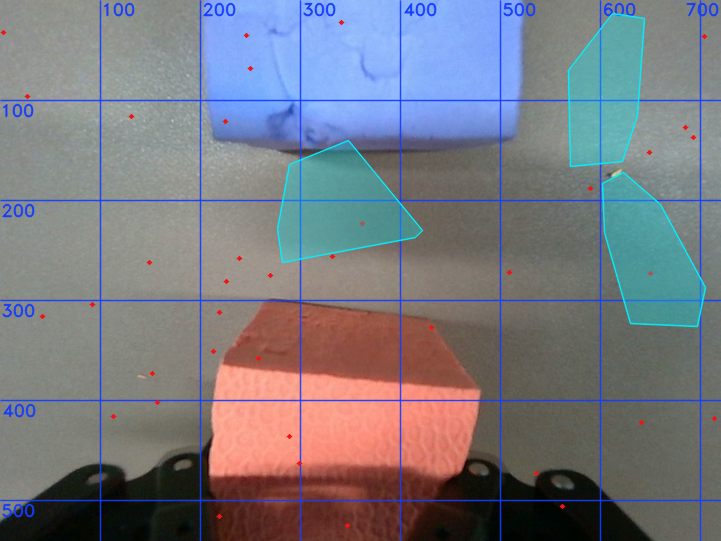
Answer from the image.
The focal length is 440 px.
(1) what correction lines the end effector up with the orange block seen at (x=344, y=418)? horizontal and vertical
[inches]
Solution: Right 0.2 inches, up 1.3 inches.
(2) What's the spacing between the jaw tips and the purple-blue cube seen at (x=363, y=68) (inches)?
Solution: 5.1 inches.
